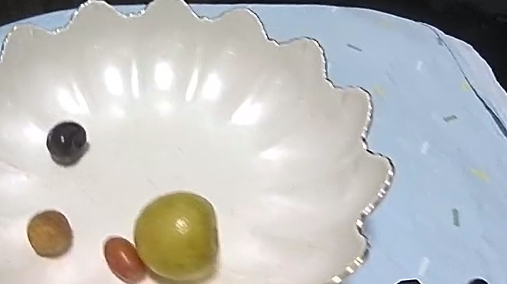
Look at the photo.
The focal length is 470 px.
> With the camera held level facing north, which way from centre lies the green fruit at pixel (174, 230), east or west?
west
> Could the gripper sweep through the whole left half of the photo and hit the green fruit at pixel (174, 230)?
yes
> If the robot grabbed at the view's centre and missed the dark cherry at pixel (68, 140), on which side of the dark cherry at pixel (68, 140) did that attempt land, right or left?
right
